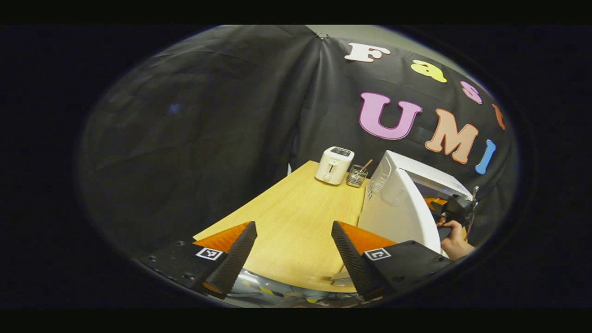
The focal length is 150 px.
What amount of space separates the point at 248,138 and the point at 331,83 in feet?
1.84

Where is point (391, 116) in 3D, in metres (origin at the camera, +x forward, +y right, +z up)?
(0.589, 0.477, 0.298)

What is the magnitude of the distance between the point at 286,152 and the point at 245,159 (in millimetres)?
321

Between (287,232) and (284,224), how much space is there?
3.4cm

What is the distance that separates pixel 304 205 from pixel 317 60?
0.86m

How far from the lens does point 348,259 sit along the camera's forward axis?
8.8 cm

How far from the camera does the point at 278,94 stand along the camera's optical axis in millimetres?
571

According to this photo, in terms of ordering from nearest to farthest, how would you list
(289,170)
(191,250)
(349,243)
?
1. (191,250)
2. (349,243)
3. (289,170)

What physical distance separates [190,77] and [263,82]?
29.7 cm

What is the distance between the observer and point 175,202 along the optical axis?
14.73 inches

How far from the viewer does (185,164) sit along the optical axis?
14.70 inches

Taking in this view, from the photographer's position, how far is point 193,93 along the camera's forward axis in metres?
0.30

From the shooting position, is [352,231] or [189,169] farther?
[189,169]

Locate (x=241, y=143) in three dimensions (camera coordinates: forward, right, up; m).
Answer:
(0.539, -0.215, 0.114)

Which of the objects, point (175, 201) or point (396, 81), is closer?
point (175, 201)

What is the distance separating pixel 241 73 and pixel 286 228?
23.00 inches

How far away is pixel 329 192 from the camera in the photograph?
600mm

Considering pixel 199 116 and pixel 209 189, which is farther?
pixel 209 189

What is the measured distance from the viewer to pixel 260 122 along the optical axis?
0.56 m

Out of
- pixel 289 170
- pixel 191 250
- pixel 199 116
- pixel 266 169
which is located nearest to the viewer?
pixel 191 250

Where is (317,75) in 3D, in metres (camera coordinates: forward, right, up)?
(0.665, 0.116, 0.595)

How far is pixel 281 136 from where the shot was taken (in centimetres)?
75.7

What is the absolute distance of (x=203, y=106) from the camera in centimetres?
34.7
